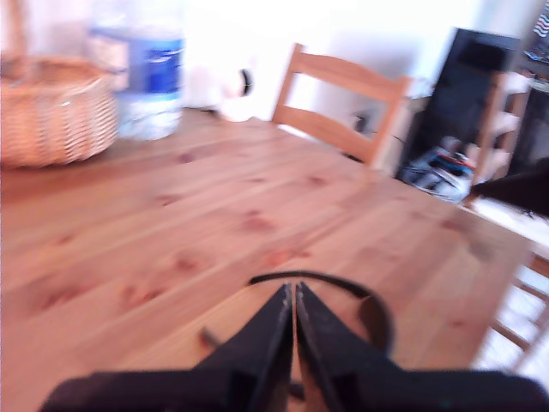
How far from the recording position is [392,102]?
0.845 metres

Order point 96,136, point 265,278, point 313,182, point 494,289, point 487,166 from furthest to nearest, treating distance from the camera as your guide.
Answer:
1. point 487,166
2. point 313,182
3. point 96,136
4. point 494,289
5. point 265,278

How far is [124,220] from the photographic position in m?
0.480

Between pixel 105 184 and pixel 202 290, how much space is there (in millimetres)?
246

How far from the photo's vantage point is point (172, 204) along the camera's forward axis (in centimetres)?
53.0

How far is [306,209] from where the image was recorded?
0.586 meters

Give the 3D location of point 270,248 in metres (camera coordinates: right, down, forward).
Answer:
(-0.012, 0.047, 0.486)

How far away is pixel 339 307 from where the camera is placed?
1.369ft

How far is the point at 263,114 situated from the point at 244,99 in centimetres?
24.3

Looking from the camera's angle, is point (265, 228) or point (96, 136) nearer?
point (265, 228)

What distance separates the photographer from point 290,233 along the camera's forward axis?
521 millimetres

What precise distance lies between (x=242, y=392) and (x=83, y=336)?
320mm

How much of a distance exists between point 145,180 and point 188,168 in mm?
80

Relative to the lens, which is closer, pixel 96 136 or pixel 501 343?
pixel 96 136

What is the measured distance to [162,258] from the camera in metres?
0.431

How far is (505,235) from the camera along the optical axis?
0.645 m

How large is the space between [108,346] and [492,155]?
144.6 cm

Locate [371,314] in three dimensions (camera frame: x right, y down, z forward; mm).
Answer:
(98, 111, 418)

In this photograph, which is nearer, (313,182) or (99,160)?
(99,160)

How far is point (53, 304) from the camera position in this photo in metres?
0.352

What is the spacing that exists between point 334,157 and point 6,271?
0.588 meters

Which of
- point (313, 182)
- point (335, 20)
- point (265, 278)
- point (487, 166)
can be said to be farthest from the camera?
point (487, 166)

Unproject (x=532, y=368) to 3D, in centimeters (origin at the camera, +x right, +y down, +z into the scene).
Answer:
(92.4, 57.9, 142.5)
